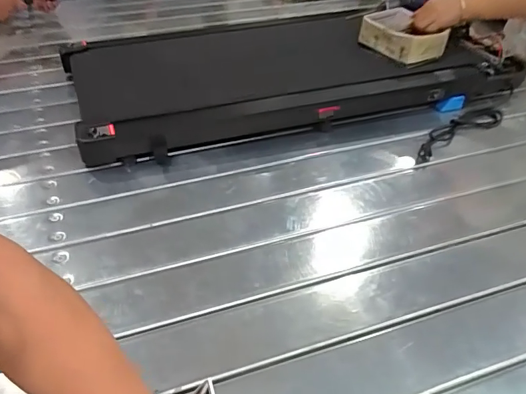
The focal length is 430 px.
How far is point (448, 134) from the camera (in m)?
0.926
